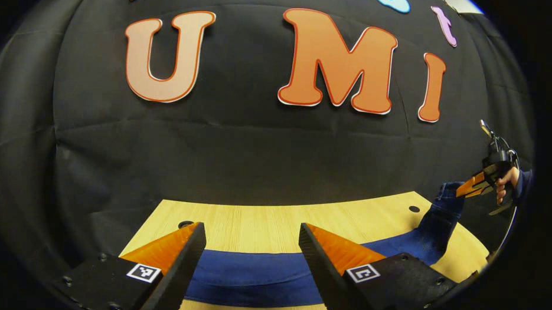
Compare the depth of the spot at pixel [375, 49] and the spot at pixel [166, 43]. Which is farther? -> The spot at pixel [375, 49].
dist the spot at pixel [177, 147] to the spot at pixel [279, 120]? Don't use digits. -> Twenty-four centimetres.
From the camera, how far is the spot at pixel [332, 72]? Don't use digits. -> Thirty-six centimetres.
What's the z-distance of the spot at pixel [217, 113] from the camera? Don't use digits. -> Thirty-seven centimetres.
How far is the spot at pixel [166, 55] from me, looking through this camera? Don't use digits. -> Thirty-one centimetres.
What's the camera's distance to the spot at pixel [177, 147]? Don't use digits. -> Thirty-nine centimetres.
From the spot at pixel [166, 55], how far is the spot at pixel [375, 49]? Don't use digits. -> Forty-nine centimetres.
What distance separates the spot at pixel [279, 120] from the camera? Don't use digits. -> Forty centimetres.
